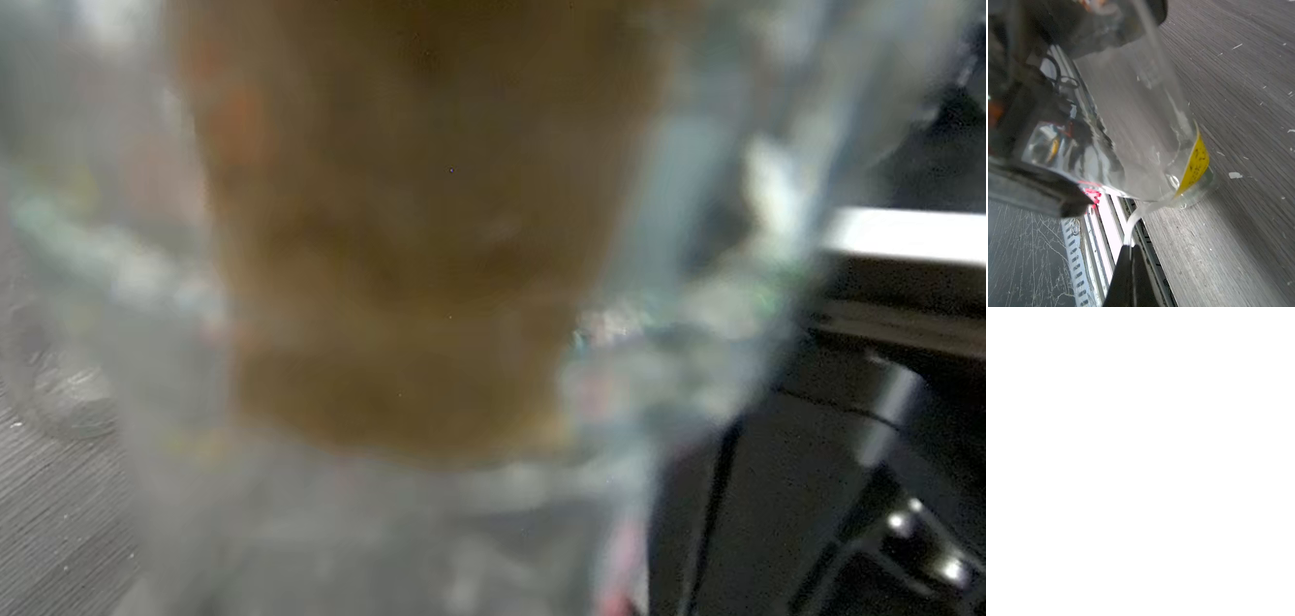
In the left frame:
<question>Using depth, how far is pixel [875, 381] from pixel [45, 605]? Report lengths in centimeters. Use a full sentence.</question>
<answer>The segment joining pixel [875, 381] and pixel [45, 605] has a length of 26.4 centimeters.</answer>
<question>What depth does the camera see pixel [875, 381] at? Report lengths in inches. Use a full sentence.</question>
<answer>Pixel [875, 381] lies at roughly 4.8 inches from the camera.</answer>
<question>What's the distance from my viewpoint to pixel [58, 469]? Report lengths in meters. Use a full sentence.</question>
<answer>The distance between the lens and pixel [58, 469] is 0.252 meters.</answer>
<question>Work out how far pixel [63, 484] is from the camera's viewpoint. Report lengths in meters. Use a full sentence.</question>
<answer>From the viewpoint of this photo, pixel [63, 484] is 0.249 meters away.</answer>
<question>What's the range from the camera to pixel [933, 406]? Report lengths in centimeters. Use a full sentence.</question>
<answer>From where the picture was taken, pixel [933, 406] is about 12.5 centimeters away.</answer>
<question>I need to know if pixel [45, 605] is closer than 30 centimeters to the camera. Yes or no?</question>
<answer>Yes.</answer>
